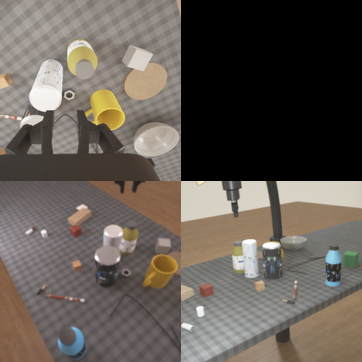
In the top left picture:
**which one closer to camera, the mug near [104, 103] or the can near [47, 86]?**
The can

**Between the coaster near [145, 81] and the block near [3, 81], which is further from where the shot was taken?**
The coaster

**How far does the camera sit from the spot at pixel [25, 75]?**
34.3 cm

**Distance of the spot at pixel [88, 39] from the lens?**
32.5 cm

**Could you tell me how far apart the block near [3, 81] and the cube near [137, 58] really are?**
29.7 cm

**What distance separates the cube near [137, 58] from the camera?**
32.3 cm

**is the bottle near [81, 58] more distant from the lens than the nut near [69, 96]
Write 1 for yes and 0 for no.**
0

**Order the spot at pixel [101, 13] and the spot at pixel [76, 87] by distance to the camera: which is closest?**
The spot at pixel [101, 13]

